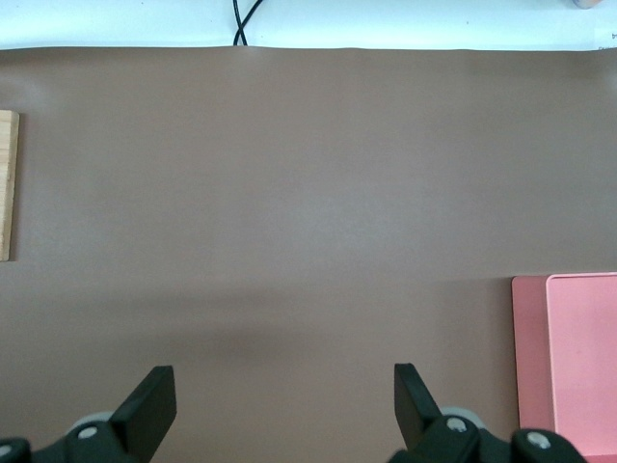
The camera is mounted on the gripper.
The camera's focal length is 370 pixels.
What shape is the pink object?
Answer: Rectangular
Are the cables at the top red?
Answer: No, the cables at the top are black.
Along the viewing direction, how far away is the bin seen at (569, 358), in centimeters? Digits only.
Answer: 62.8
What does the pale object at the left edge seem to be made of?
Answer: Light-colored wood
